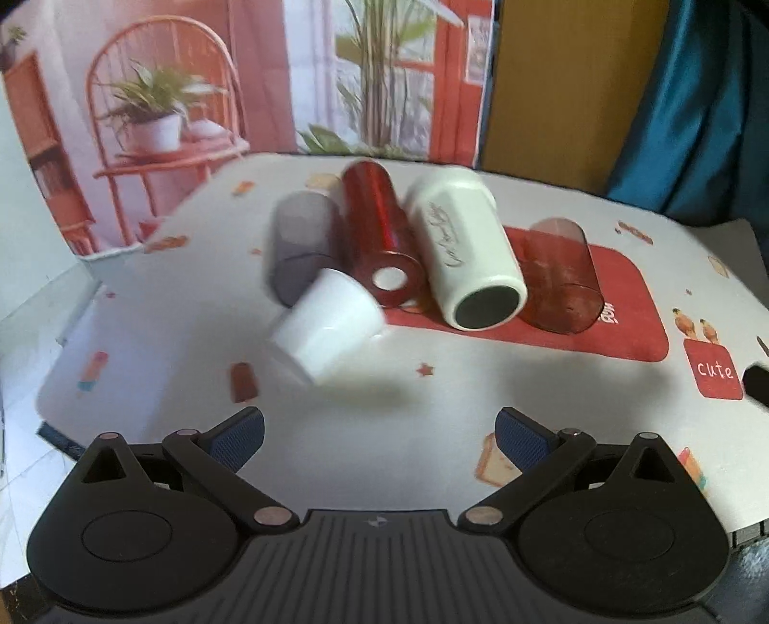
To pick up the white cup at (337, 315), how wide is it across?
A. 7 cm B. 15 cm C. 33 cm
A
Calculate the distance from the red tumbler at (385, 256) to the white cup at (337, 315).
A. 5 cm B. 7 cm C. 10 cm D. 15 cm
B
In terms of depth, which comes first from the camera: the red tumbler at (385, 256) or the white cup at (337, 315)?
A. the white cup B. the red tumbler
A
